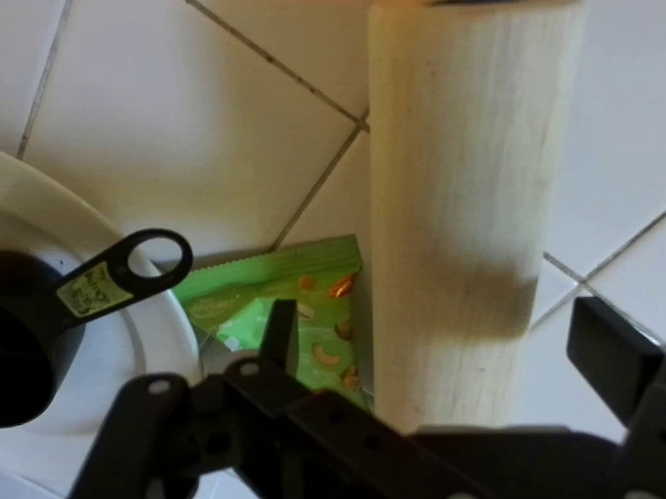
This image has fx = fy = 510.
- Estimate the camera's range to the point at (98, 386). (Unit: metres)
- 0.269 m.
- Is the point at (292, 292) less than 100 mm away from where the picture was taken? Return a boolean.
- False
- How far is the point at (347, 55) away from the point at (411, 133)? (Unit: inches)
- 2.6 in.
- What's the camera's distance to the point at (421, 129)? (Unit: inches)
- 5.0 in.
